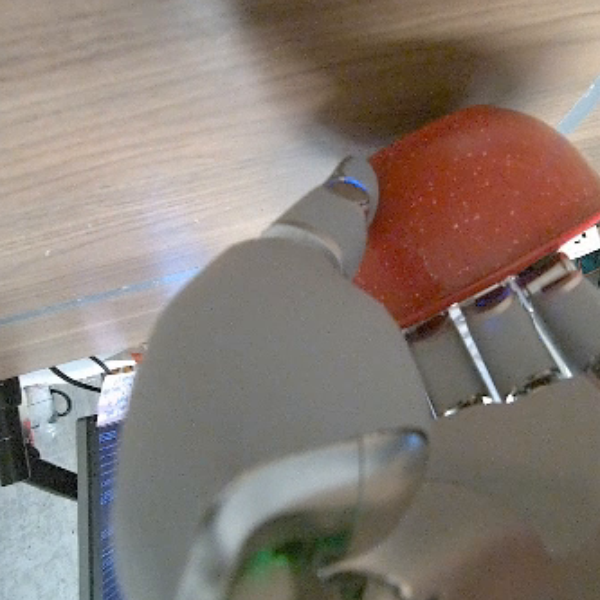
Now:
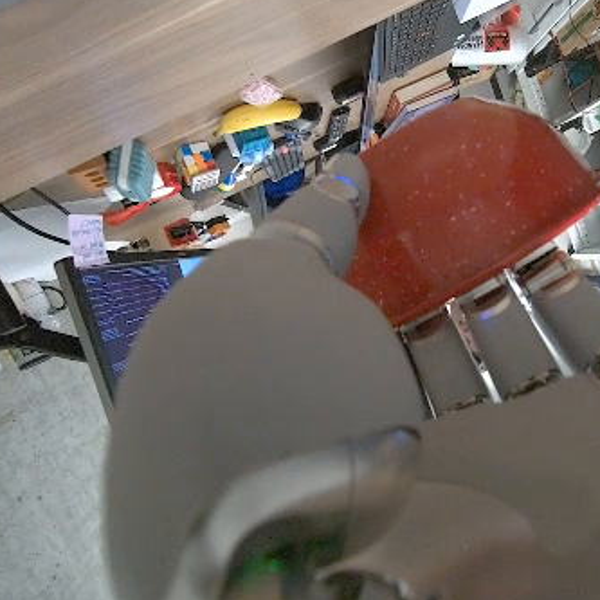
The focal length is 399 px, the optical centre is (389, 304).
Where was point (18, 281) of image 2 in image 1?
[30, 386]
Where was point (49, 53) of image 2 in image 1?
[144, 306]
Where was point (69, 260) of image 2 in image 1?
[93, 419]
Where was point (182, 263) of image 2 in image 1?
hidden
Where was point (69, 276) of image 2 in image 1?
[88, 436]
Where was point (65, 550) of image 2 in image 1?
out of view
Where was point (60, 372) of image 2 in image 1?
hidden
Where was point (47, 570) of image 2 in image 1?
out of view
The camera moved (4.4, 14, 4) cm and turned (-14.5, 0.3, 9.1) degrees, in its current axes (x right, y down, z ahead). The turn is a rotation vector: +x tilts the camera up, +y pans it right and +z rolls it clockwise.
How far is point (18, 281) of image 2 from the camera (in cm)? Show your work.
Match in image 1: (30, 386)
Lens distortion: small, but non-square pixels can throw off triangulation
Depth ≈ 111.8 cm
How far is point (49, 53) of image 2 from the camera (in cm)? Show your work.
Match in image 1: (144, 306)
Lens distortion: small, but non-square pixels can throw off triangulation
Depth ≈ 34.2 cm
